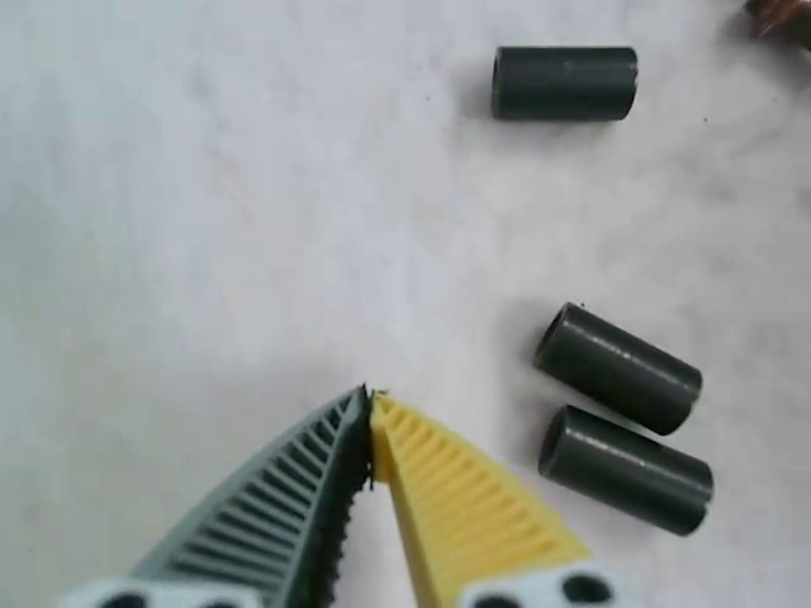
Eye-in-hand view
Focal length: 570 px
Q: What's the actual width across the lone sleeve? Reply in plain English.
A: That'd be about 1.8 centimetres.
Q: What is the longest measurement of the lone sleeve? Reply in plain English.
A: 3.6 centimetres, roughly.
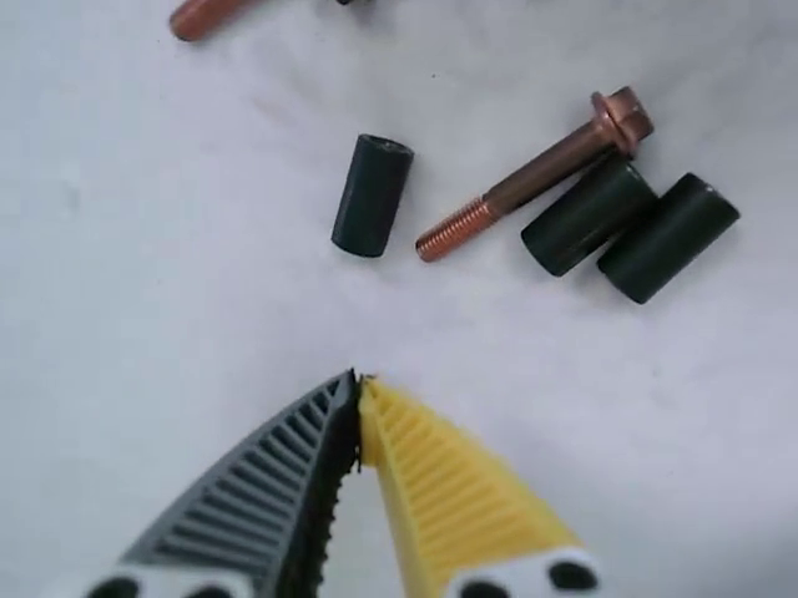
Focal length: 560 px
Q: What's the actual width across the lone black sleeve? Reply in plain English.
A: That'd be about 1.8 centimetres.
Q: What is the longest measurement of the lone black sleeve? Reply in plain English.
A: 3.7 centimetres, roughly.
